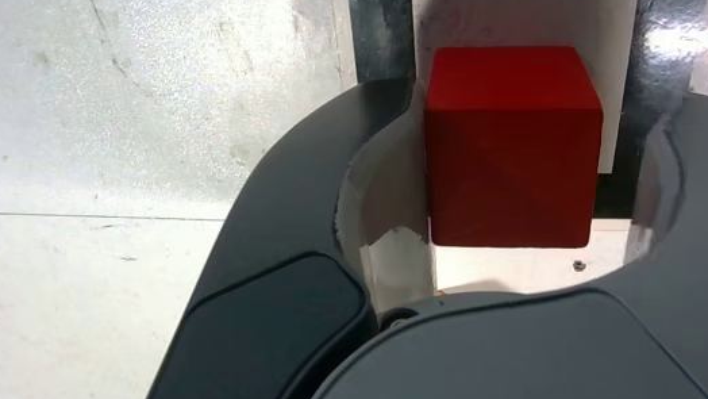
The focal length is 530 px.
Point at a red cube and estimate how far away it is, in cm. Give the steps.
Position in the image: (511, 148)
Edges: (426, 147), (599, 147)
Span in pixels = 599 - 426 = 173 px
Physical span: about 3.7 cm
Distance = focal length * physical span / span in pixels = 530 * 3.7 / 173 = 11.3 cm
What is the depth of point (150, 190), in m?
0.190
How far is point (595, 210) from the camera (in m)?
0.177
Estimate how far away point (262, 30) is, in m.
0.156
